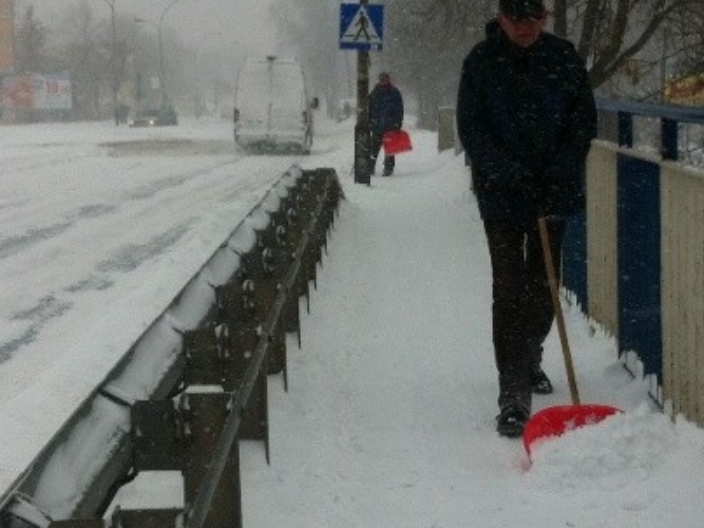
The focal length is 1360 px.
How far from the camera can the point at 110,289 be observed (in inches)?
414

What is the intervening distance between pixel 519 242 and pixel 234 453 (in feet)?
8.02

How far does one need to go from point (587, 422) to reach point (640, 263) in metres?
1.38

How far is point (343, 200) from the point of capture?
1865 centimetres

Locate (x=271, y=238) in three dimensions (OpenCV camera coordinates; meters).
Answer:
(-0.49, -0.16, 8.44)

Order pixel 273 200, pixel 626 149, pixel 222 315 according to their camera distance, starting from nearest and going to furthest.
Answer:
pixel 222 315 → pixel 626 149 → pixel 273 200

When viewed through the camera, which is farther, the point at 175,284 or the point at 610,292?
the point at 175,284

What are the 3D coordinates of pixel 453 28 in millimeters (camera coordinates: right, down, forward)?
(1226, -2837, 16421)

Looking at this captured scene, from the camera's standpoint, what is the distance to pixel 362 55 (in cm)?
2141

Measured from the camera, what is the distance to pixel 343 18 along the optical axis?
1840 centimetres

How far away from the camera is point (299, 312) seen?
28.8 ft

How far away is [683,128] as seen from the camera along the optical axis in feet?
23.8

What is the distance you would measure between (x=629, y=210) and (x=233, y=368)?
107 inches

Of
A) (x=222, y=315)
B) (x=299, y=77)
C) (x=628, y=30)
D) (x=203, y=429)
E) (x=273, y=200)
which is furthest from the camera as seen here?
(x=299, y=77)

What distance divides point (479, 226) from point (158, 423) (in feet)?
35.9

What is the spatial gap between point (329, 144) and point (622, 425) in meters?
42.1

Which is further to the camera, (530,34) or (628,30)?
(628,30)

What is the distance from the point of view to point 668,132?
20.6 ft

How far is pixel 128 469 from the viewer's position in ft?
13.5

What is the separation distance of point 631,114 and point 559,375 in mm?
1455

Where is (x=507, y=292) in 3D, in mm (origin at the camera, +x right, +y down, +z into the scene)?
(709, 131, 6184)

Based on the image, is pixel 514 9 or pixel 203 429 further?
pixel 514 9

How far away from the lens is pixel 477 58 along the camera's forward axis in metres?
6.11
